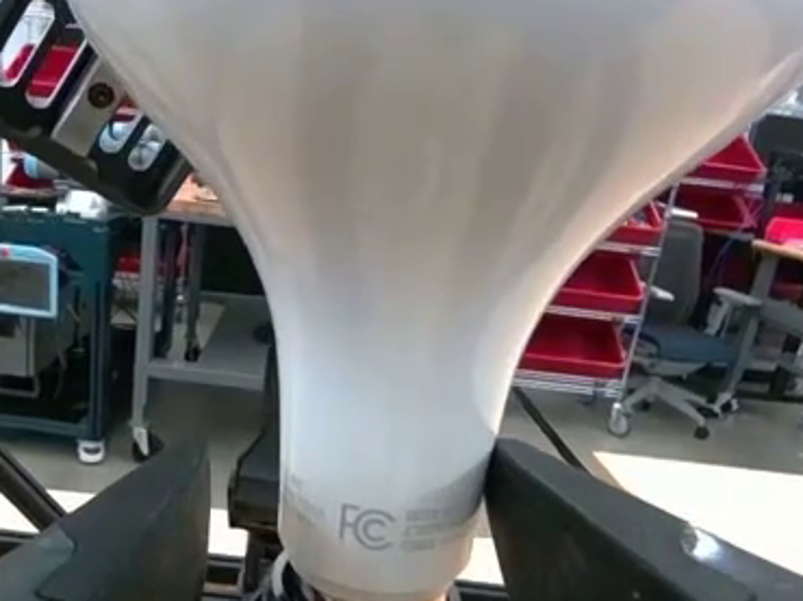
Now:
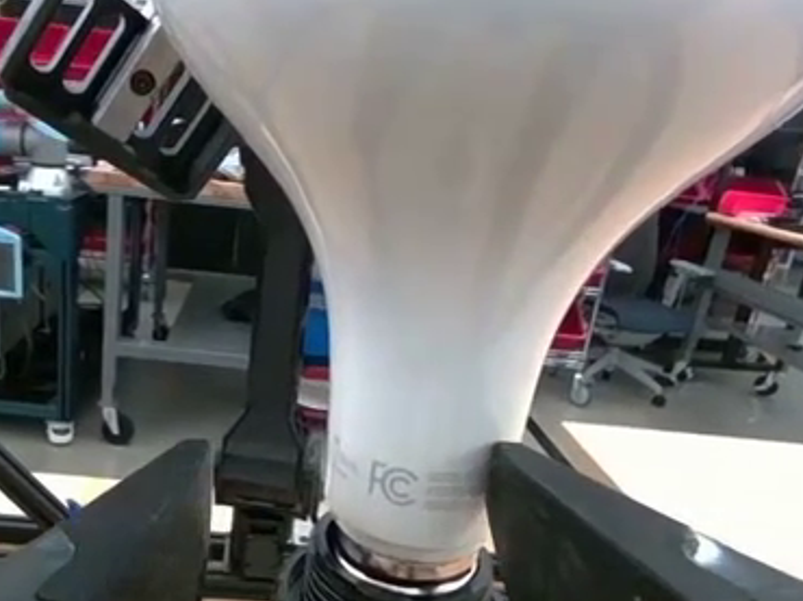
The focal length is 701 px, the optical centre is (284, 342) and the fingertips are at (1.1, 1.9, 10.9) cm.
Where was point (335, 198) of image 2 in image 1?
[275, 210]
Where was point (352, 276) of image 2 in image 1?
[297, 293]
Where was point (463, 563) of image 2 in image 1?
out of view
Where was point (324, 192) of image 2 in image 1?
[263, 203]
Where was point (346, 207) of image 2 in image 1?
[288, 220]
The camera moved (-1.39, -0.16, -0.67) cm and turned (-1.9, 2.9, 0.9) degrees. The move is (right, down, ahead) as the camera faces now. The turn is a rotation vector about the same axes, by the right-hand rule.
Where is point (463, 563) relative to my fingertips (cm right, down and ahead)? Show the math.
Same point in image 1: out of view, so can't triangulate
Estimated depth: about 11.7 cm
Right of the camera = (x - centre x) * depth / focal length = (463 - 284) * 11.7 / 701 = 3.0 cm
Down from the camera = (y - centre y) * depth / focal length = (563 - 342) * 11.7 / 701 = 3.7 cm
From the fingertips = (right, down, depth) - fingertips = (3.0, 3.7, 11.7) - (1.1, 1.9, 10.9) = (1.9, 1.8, 0.8) cm
Between the fingers? no
